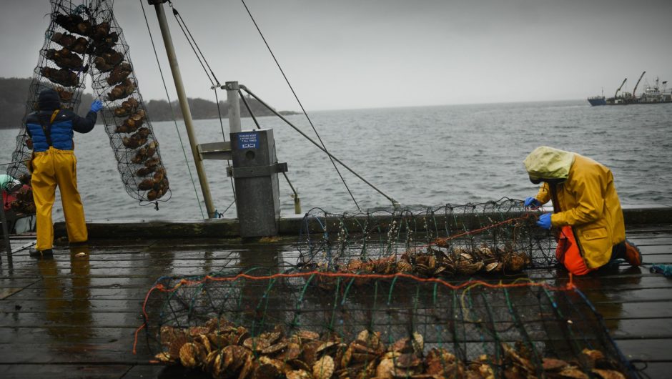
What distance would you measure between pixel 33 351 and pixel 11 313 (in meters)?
0.94

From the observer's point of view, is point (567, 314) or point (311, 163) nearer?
point (567, 314)

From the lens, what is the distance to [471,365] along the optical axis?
8.92 ft

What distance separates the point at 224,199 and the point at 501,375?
23214 mm

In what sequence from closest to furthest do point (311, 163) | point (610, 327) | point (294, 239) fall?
point (610, 327), point (294, 239), point (311, 163)

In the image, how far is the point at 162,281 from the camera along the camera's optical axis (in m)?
3.93

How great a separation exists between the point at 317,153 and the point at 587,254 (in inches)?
1640

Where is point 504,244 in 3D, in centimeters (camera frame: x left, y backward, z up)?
(-170, -477, -56)

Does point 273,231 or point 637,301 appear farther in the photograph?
point 273,231

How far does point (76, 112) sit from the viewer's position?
21.6 ft

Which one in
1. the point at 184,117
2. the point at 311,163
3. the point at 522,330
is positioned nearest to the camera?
the point at 522,330

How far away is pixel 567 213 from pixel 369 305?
1950 mm

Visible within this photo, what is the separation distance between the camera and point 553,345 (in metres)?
2.91

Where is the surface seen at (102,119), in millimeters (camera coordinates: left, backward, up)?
(3464, -7000, 1045)

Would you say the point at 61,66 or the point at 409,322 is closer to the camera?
the point at 409,322

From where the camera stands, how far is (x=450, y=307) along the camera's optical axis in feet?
10.7

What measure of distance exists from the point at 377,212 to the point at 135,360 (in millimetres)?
3561

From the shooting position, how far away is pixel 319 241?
18.0 ft

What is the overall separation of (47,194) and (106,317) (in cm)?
261

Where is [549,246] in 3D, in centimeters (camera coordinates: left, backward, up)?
(-213, -471, -57)

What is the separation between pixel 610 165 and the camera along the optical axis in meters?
28.8

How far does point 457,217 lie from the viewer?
5.77 metres

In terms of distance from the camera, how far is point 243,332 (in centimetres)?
317
